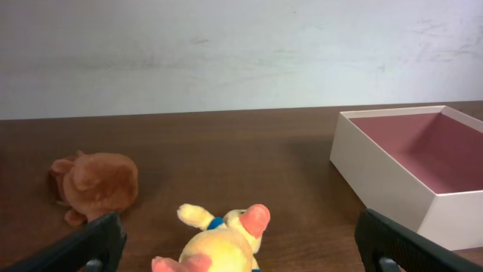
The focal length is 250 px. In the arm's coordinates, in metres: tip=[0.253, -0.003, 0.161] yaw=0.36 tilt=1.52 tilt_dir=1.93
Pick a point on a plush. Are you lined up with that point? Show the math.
Plush: at (96, 177)
Where the gripper would land if it went straight down: below the picture
Error right in the picture ~ -0.173 m
Error up in the picture ~ 0.161 m
Picture right, in the arm's axes = (cos(yaw), sin(yaw)) = (cos(0.36), sin(0.36)) = (0.936, 0.352)
Picture up, in the arm's axes = (-sin(yaw), cos(yaw)) = (-0.352, 0.936)
Move = error right * picture right + error up * picture up = -0.173 * (0.936, 0.352) + 0.161 * (-0.352, 0.936) = (-0.219, 0.090) m
Target = tip + move = (0.253, -0.003) + (-0.219, 0.090) = (0.034, 0.087) m
Length of the move = sqrt((-0.219)**2 + 0.090**2) = 0.237 m
Lined up (within 0.02 m)? 0.237 >= 0.02, so no
